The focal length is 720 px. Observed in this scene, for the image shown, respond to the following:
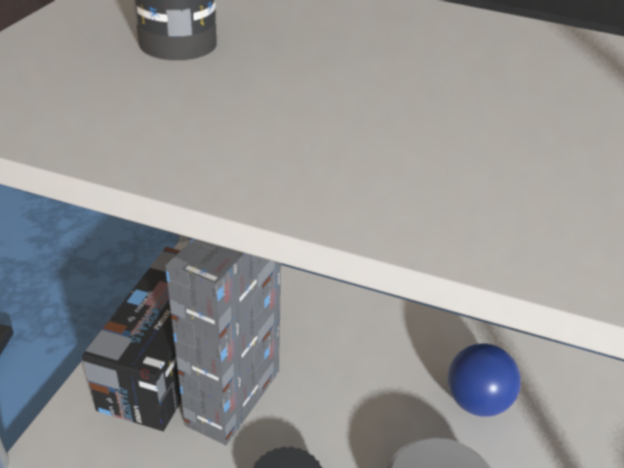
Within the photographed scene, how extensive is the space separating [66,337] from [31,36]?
0.322 metres

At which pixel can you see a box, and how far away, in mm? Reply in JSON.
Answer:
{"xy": [223, 333], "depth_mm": 492}

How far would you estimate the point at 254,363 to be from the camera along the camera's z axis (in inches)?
22.26

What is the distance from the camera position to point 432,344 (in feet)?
2.161

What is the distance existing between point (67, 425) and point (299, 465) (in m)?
0.191

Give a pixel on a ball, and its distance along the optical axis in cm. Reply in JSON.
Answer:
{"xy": [484, 379], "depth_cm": 56.2}

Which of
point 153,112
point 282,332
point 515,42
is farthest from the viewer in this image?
point 282,332

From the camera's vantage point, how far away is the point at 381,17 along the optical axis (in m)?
0.484

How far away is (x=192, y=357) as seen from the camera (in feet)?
1.699

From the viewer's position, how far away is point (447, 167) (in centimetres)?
34.9

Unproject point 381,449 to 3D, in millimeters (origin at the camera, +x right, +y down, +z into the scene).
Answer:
(56, 173, 571)

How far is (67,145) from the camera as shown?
34.9cm

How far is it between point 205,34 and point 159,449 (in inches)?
12.76

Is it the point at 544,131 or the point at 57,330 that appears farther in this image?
the point at 57,330

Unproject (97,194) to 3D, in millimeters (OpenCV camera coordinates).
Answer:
(-97, -18, 330)

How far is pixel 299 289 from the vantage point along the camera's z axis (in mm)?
708

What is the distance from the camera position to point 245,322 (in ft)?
1.703

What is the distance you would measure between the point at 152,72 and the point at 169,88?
2.1cm
